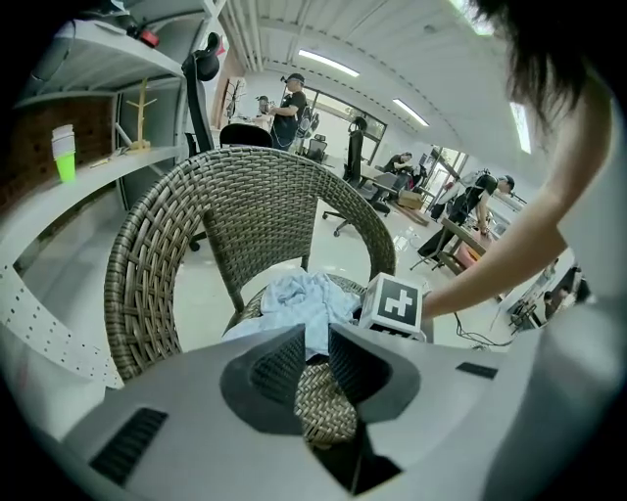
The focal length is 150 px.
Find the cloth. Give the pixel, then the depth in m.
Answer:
(299, 298), 0.310 m

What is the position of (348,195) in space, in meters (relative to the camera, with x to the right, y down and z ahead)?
(0.094, -0.154, 0.384)

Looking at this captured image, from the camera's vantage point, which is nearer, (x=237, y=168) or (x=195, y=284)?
(x=237, y=168)

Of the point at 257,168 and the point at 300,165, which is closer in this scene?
the point at 257,168

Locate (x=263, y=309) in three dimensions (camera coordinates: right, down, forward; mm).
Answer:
(-108, 125, 293)

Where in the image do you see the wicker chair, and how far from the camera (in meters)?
[265, 197], 0.274 meters

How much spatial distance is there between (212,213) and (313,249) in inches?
40.86

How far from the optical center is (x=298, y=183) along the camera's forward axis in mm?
321

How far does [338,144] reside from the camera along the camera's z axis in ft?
12.93

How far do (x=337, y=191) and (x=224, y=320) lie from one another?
2.304 feet

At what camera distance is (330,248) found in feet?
4.29

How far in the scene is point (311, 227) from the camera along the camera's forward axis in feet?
1.30

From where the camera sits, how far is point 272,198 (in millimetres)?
289

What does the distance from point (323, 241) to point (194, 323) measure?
1139mm

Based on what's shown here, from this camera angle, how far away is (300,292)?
1.061ft

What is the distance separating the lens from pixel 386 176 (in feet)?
6.58

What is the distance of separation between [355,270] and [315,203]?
0.89 m

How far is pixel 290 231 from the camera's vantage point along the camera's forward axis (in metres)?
0.36
